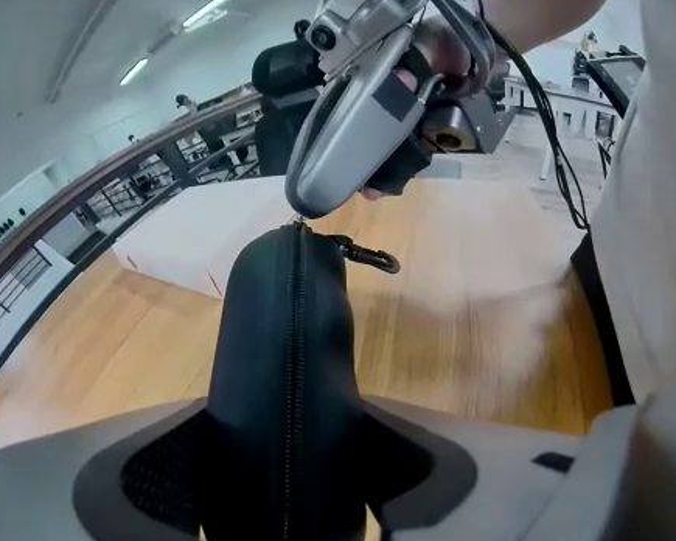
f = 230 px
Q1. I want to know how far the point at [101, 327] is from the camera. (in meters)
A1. 0.248m

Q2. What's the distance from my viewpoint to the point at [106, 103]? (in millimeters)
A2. 2506mm

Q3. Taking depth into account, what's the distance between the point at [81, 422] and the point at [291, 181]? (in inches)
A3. 13.6in

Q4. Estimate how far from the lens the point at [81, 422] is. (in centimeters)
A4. 13.7cm

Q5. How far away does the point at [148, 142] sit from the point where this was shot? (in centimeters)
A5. 64.8cm

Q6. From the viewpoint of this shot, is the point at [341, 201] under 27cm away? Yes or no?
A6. yes

